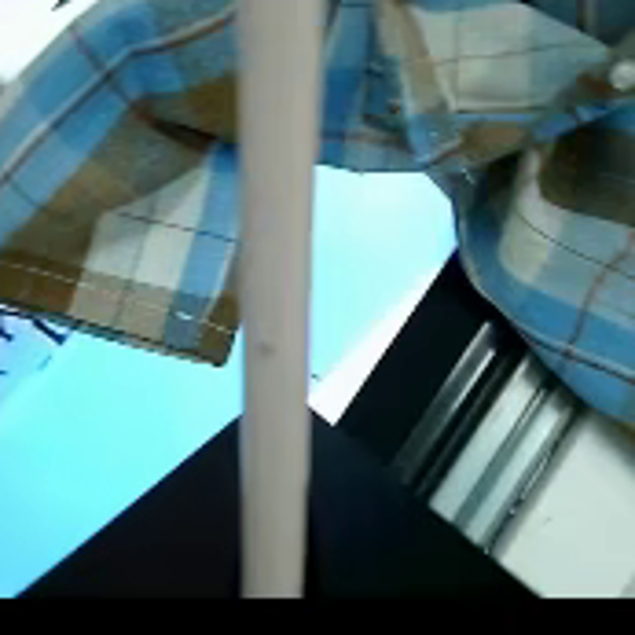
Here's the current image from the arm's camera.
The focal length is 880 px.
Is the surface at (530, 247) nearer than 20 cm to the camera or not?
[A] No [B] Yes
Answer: [A] No
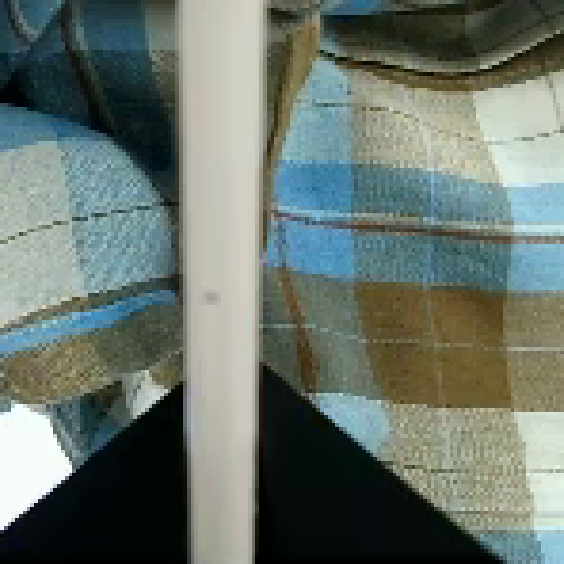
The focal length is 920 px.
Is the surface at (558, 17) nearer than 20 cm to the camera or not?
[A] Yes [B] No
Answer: [B] No
